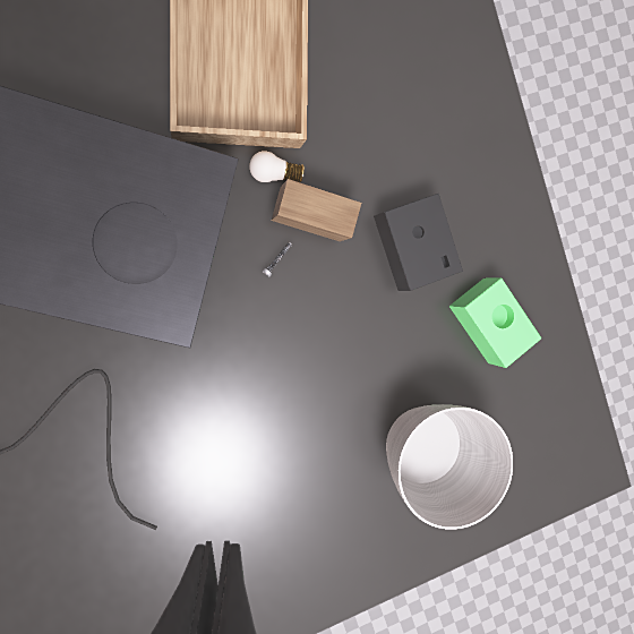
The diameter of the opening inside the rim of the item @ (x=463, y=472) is 0.086 meters.
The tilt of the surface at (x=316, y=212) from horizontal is 0°.
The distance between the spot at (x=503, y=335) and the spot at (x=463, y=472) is 0.116 meters.
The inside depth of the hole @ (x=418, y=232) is 0.004 meters.
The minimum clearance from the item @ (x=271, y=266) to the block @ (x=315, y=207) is 0.012 meters.
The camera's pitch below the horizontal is 78°.
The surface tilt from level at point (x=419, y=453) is 0°.
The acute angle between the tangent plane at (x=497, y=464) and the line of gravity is 8°.
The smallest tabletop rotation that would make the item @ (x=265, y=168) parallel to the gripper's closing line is 9°.
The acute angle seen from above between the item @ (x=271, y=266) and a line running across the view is 51°.
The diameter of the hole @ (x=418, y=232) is 0.010 meters.
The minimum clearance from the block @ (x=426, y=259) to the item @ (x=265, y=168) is 0.065 meters.
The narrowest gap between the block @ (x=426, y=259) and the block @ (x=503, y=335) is 0.023 meters.
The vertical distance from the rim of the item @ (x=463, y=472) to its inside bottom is 0.061 meters.
